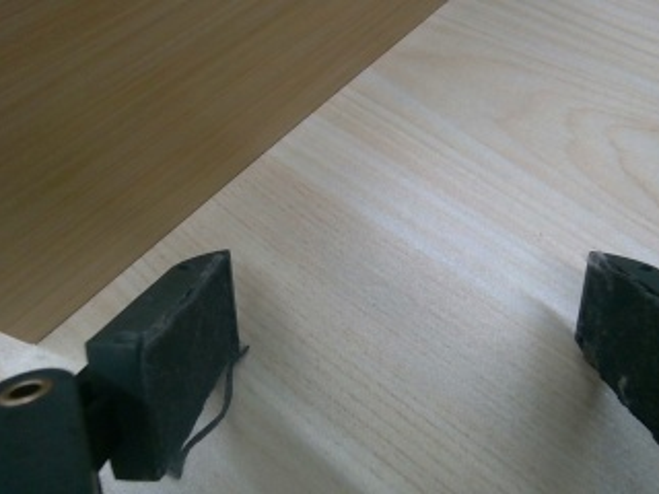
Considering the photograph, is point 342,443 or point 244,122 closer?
point 342,443

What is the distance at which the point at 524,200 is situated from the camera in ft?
0.384

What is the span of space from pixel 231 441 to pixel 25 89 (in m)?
0.073

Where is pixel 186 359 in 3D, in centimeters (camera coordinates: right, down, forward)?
(-2.2, 1.7, 7.0)

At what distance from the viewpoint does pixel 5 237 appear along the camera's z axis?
0.087 m

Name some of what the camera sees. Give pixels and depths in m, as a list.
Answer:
- box wall (118, 124): 0.091 m

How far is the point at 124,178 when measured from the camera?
10.0cm

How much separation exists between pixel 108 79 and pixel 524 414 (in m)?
0.104

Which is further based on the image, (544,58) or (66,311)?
(544,58)

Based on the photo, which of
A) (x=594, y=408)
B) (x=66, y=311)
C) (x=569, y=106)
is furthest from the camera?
(x=569, y=106)

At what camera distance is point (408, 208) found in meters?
0.118

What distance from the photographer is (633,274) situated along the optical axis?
0.073 metres

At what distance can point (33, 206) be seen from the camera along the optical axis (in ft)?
0.289

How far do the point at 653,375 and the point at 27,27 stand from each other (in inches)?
4.33

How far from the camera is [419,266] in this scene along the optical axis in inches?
4.33

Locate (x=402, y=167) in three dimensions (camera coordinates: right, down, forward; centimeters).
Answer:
(2.1, -2.2, 12.5)

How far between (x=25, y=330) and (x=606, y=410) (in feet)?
0.411

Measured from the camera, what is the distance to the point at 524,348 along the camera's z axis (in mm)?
97
